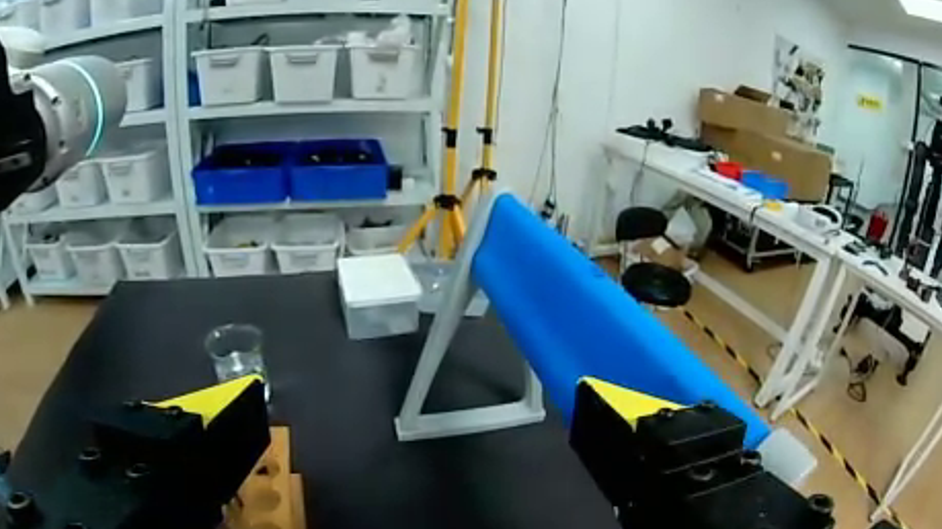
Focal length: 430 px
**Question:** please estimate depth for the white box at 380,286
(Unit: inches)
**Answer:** 23.4 inches, roughly.

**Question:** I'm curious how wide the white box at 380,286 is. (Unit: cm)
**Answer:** Somewhere near 10.5 centimeters.

